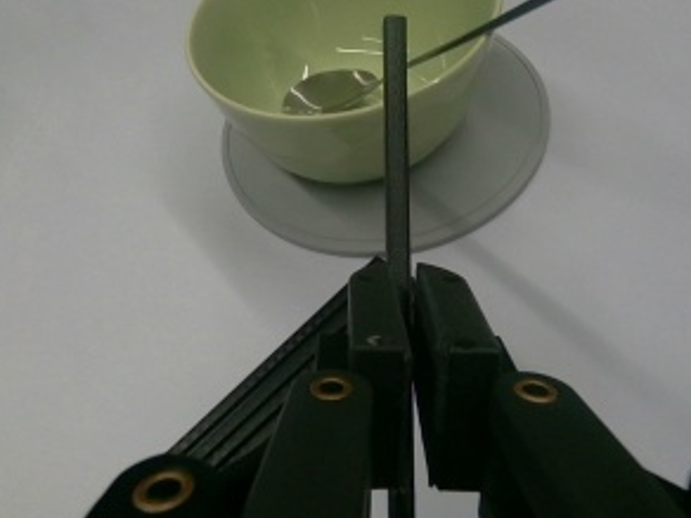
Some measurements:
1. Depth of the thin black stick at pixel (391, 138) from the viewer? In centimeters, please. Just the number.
11.4
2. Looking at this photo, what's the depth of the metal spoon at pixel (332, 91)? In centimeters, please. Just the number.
24.6
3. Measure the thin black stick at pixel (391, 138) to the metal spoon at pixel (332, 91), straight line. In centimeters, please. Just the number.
14.3
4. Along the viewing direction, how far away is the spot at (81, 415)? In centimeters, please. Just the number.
20.4
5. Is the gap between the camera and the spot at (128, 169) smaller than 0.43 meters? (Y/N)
Y
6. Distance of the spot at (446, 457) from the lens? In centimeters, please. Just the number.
7.3
